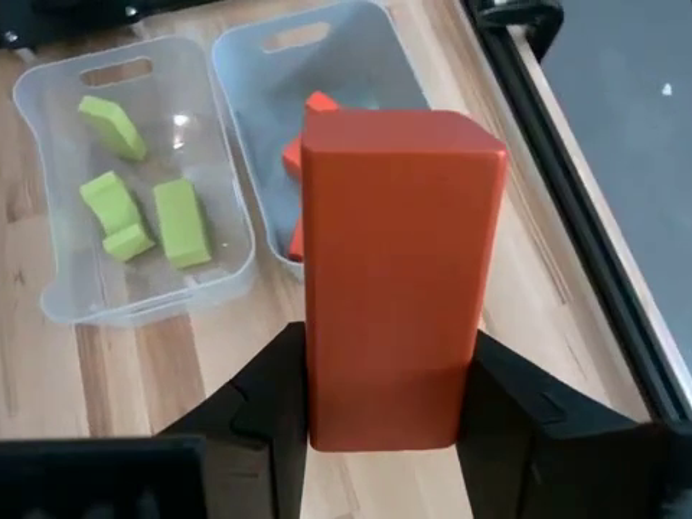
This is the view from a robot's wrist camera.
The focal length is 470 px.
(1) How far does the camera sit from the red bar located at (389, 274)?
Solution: It's 7.8 centimeters away.
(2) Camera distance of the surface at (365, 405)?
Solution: It's roughly 8.9 centimeters from the lens.
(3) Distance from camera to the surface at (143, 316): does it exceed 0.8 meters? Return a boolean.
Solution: False
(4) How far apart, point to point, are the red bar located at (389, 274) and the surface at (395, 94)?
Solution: About 33.9 centimeters apart.
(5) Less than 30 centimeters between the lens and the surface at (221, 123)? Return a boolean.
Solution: False
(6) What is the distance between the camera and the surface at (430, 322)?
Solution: That's 8.2 centimeters.
